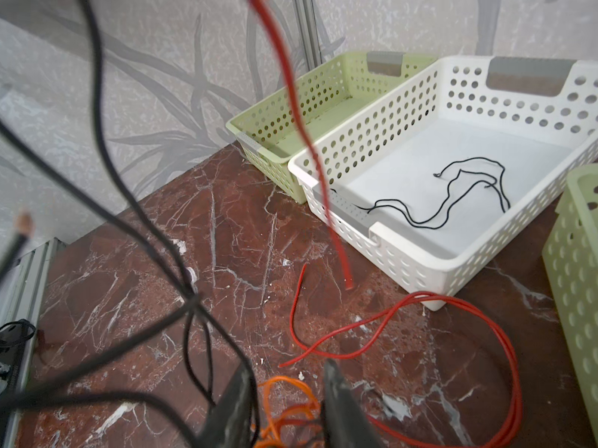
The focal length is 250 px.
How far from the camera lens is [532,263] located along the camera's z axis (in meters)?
0.246

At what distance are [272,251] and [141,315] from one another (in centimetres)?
19.0

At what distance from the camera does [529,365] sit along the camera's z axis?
0.199 m

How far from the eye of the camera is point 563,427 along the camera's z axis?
0.175 meters

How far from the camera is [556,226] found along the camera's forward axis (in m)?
0.219

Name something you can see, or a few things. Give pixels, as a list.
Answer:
- red cable [346,330]
- black cable [447,200]
- white basket [420,267]

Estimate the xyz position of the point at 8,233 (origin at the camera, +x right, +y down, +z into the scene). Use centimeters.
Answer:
(-59.3, 1.9, 47.8)

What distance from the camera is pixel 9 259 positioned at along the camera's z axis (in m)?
0.497

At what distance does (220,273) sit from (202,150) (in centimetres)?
39.8

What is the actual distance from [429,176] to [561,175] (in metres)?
0.143

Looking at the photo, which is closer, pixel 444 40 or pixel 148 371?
pixel 148 371

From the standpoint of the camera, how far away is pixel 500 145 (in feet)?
1.145

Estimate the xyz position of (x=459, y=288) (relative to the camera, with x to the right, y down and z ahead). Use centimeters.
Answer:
(14.5, 5.5, 23.8)

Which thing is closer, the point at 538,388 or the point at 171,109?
the point at 538,388

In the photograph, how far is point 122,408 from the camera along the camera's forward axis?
0.817 ft

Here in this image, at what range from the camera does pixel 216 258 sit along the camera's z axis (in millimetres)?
354

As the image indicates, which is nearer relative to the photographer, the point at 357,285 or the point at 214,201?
the point at 357,285

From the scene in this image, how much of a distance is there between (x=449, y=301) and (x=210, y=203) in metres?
0.380
